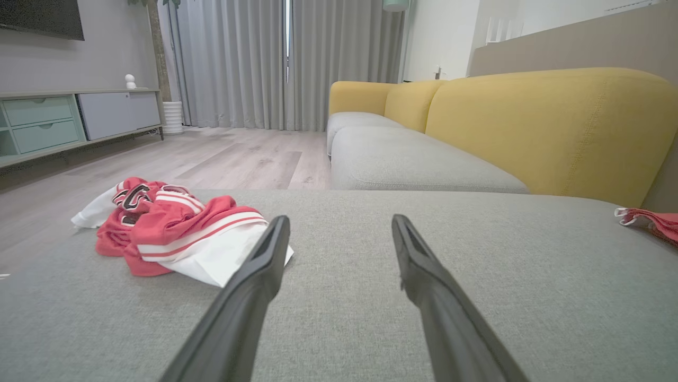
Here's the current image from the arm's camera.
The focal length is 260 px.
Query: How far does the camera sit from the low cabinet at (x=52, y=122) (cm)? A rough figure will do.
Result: Roughly 151 cm
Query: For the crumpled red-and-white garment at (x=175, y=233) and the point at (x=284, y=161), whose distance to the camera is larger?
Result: The point at (x=284, y=161)
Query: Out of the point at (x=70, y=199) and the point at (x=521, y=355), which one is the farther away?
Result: The point at (x=70, y=199)
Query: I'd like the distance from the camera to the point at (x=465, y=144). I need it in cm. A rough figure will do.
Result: Roughly 121 cm
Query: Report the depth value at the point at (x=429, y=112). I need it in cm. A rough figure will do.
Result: Roughly 168 cm
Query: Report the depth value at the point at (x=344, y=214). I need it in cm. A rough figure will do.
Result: Roughly 39 cm
